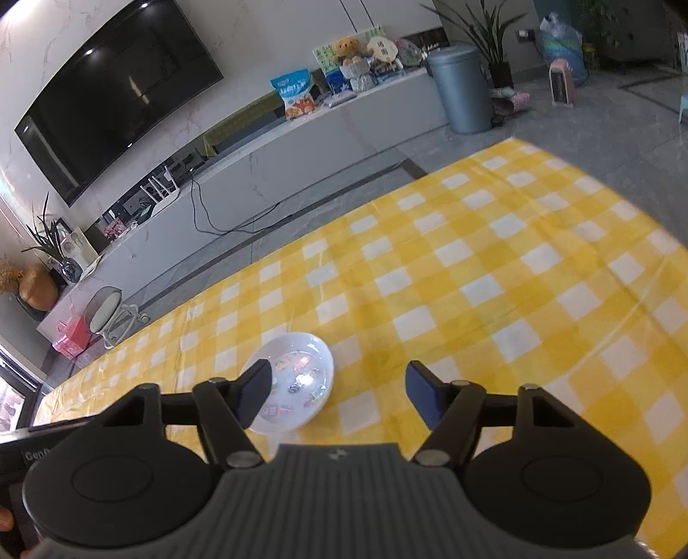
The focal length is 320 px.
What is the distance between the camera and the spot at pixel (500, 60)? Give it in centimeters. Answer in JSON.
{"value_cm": 125.4}
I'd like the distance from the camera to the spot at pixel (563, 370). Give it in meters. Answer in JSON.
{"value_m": 0.178}
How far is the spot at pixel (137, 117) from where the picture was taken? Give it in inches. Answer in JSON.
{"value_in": 49.5}
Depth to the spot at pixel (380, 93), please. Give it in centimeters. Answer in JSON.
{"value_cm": 130.0}
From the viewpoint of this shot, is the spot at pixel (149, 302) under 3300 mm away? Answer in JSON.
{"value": true}
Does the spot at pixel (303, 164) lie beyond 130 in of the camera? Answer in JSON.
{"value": false}
